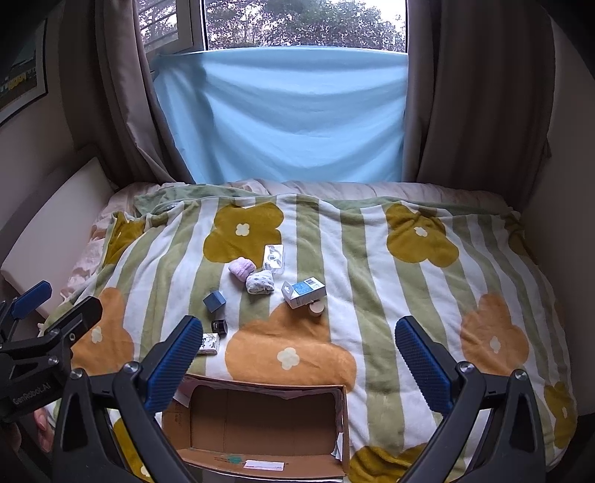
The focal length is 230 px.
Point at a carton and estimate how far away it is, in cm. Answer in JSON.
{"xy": [303, 292], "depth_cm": 48.5}
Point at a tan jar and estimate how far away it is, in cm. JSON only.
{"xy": [316, 308], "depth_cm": 48.4}
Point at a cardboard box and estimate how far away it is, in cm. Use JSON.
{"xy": [260, 427], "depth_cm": 33.8}
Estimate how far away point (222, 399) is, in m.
0.374
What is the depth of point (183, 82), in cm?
70.0
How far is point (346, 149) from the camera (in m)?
0.927
